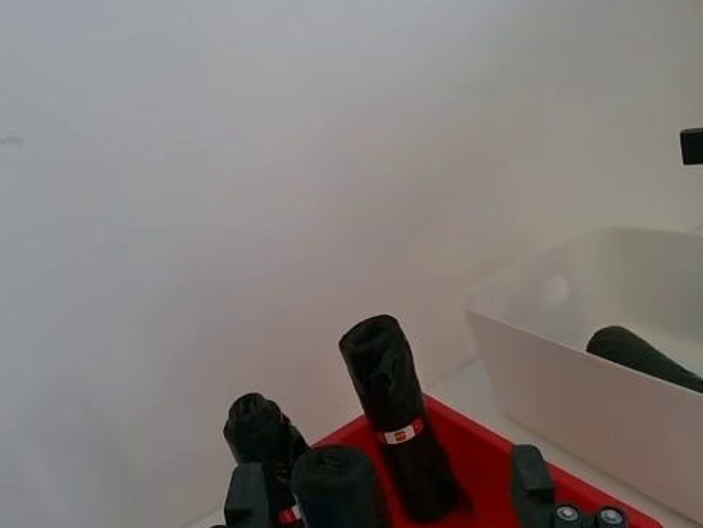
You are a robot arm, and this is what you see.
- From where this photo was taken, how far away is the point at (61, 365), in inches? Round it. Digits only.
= 18
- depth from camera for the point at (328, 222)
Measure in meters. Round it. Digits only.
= 0.54
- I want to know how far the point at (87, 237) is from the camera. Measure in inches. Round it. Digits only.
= 18
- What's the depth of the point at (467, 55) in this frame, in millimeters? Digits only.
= 595
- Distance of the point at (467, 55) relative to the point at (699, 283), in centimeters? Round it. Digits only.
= 30
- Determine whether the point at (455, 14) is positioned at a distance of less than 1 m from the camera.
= Yes
